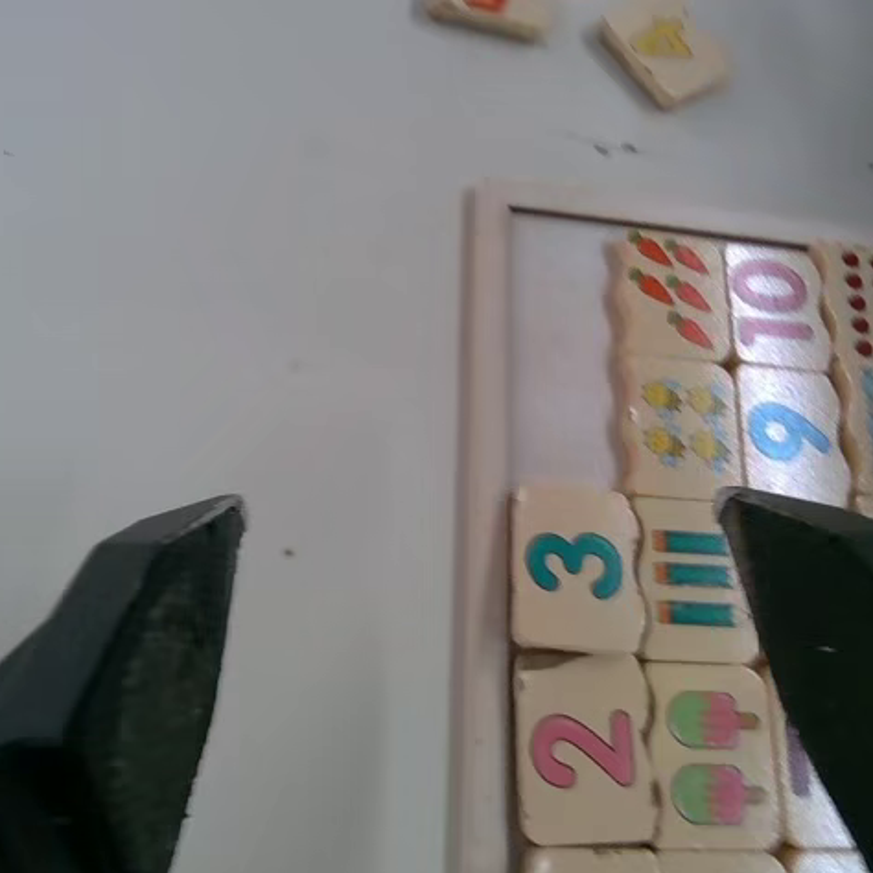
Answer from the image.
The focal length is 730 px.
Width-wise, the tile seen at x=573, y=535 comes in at 2.7 centimetres.
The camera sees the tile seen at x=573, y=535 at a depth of 15.9 centimetres.
